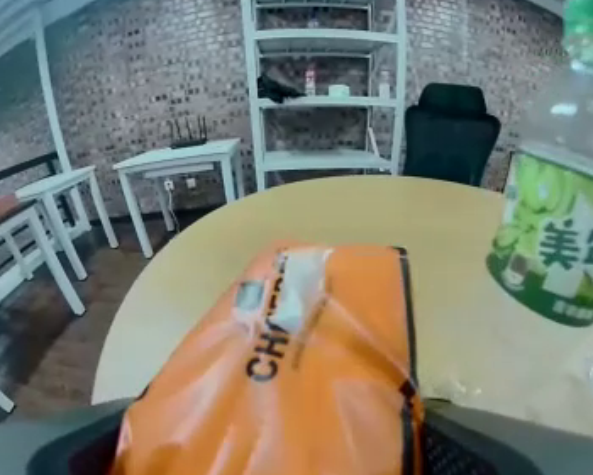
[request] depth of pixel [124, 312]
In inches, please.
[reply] 9.7 in
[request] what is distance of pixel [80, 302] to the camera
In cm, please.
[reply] 123.7 cm
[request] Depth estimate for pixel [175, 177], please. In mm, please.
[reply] 2377 mm
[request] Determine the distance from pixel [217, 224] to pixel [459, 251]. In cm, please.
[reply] 41.7 cm
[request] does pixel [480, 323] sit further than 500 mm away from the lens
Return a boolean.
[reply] False
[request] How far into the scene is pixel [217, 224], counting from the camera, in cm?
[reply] 46.8 cm
